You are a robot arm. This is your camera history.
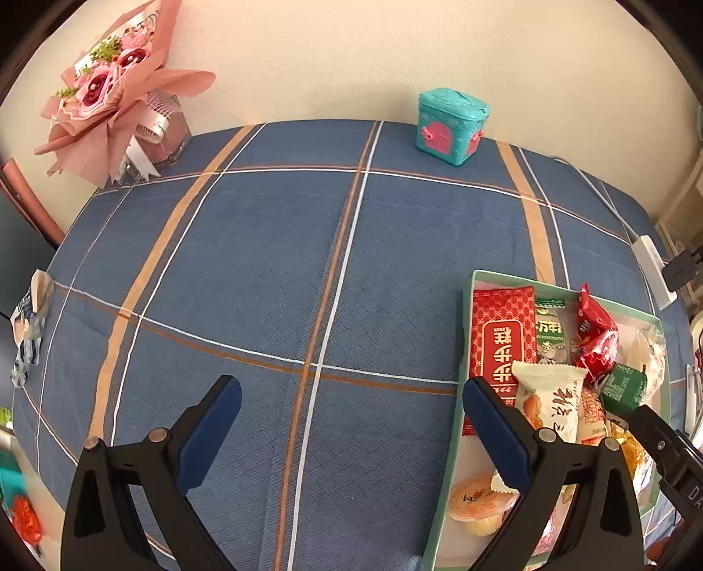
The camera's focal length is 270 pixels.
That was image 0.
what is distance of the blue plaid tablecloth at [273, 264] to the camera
9.5 in.
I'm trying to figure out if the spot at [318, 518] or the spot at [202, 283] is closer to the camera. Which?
The spot at [318, 518].
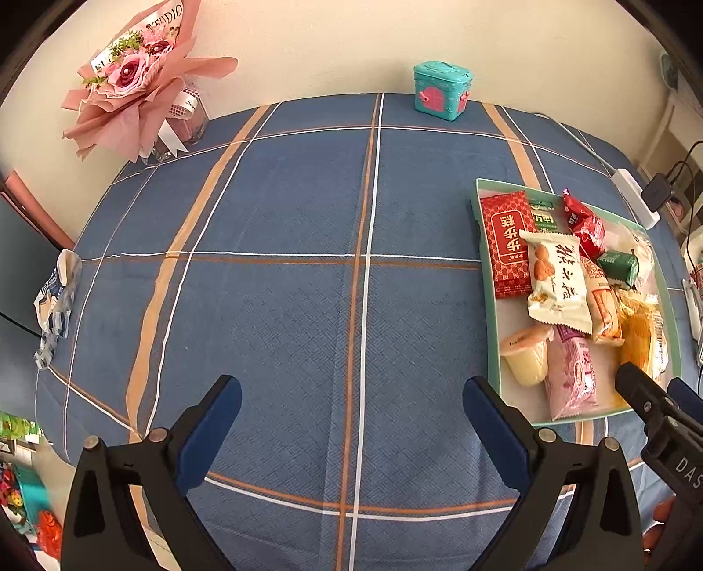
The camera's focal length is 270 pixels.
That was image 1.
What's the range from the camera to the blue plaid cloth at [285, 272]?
9.6 in.
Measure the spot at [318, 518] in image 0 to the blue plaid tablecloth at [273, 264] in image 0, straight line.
8.6 in.
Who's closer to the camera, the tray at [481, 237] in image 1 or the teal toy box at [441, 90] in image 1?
The tray.
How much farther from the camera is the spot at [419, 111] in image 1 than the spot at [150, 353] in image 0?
5.7 in.
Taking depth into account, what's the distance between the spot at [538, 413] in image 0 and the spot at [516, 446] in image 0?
3.5 in.
